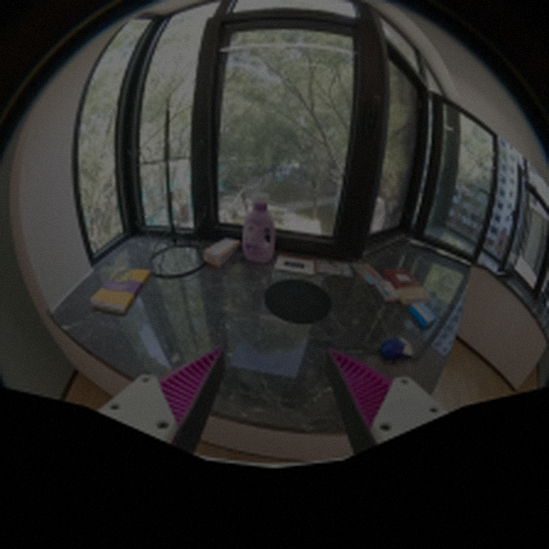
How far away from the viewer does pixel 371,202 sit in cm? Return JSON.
{"value_cm": 75.5}
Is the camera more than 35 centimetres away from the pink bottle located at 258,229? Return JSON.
{"value": true}
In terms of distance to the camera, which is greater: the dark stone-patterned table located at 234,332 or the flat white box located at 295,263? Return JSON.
{"value": "flat white box"}
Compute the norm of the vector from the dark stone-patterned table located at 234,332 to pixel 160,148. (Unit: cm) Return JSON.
{"value_cm": 89.8}
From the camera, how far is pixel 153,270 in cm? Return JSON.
{"value_cm": 76.0}
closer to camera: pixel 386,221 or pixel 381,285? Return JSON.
{"value": "pixel 381,285"}
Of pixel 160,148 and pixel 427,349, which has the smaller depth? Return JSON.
{"value": "pixel 427,349"}
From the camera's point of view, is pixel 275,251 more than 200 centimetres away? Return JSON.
{"value": false}
